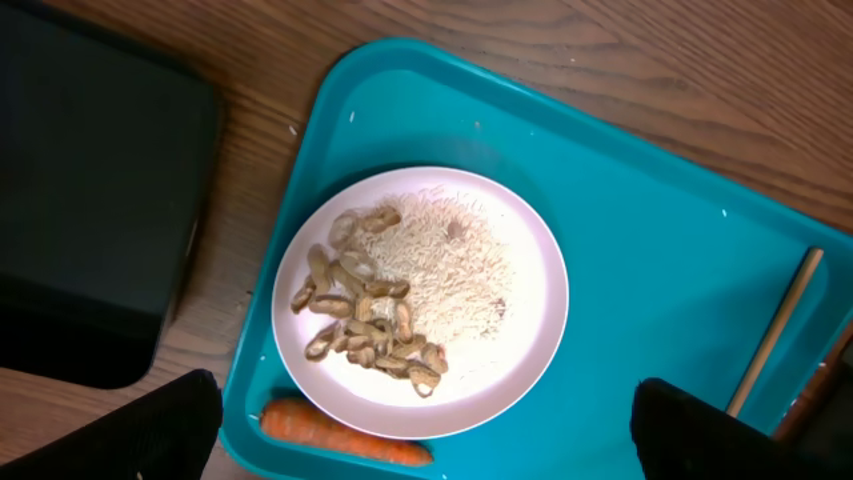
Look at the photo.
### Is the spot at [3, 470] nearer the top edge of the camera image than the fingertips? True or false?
false

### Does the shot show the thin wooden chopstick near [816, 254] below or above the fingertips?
above

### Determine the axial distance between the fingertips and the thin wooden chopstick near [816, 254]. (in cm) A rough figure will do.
21

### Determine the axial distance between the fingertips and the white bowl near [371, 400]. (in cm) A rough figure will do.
15

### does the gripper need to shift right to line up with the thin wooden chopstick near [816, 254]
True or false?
true

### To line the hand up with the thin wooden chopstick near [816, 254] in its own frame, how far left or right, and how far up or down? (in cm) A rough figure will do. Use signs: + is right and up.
[28, -7]

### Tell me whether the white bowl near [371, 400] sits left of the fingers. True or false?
true

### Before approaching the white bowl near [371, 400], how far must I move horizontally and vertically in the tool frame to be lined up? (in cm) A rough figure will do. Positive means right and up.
[-4, -16]

